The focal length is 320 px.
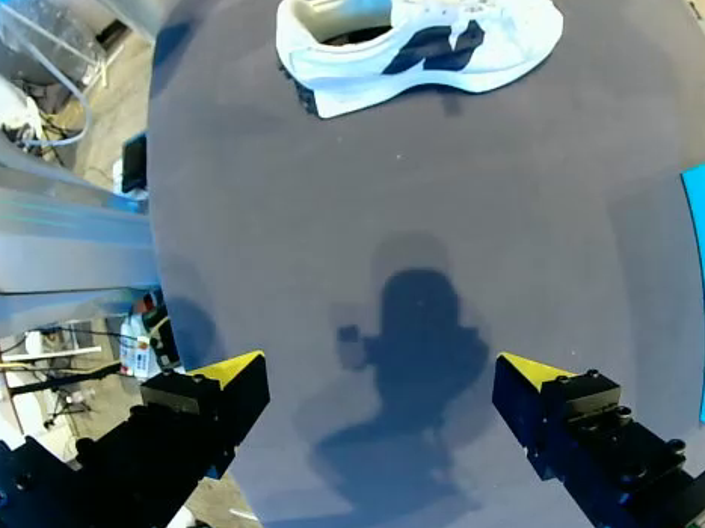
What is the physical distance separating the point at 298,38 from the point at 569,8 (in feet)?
1.170

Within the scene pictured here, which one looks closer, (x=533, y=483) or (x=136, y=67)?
(x=533, y=483)

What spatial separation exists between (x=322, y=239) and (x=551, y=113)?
0.266 meters

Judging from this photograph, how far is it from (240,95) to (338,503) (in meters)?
0.488

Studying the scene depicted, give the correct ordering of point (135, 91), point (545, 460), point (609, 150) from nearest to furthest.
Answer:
1. point (545, 460)
2. point (609, 150)
3. point (135, 91)

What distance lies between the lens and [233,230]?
0.315 m

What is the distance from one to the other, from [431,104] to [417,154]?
5.5cm

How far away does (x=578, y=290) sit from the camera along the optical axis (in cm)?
24.9

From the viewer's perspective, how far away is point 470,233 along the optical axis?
0.270 meters

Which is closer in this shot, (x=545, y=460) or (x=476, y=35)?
(x=545, y=460)

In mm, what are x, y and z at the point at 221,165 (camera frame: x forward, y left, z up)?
(319, 147, 106)

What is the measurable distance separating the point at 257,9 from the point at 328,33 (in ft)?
0.584

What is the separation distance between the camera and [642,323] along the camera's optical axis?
0.232m

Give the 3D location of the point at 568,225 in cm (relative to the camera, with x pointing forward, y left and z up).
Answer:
(25.1, -20.4, 3.4)

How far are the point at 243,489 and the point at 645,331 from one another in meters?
0.520

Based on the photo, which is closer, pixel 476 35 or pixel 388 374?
pixel 476 35

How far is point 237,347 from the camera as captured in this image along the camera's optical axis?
31.6 cm

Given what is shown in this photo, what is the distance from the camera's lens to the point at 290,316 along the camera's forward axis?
0.304m

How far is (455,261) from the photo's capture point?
273mm

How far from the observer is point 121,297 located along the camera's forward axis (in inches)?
24.80

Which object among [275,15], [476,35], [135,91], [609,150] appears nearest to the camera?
[476,35]

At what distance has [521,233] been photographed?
0.261 m

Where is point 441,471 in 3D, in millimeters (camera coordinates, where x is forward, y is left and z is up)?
(277, -88, -224)
